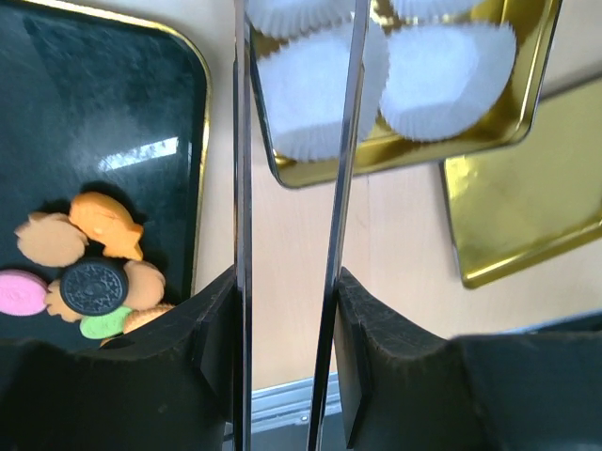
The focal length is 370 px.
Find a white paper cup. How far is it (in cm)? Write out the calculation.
Location: (450, 72)
Opposite edges: (448, 24), (448, 137)
Apparent size = 137 - 24 = 113 px
Real size ≈ 7.1 cm
Distance = focal length × real size / apparent size = 370 × 7.1 / 113 = 23.2 cm
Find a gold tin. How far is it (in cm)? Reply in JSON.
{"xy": [504, 126], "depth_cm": 24.6}
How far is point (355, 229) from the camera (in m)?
0.325
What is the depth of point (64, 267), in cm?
28.6
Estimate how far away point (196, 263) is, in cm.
28.9
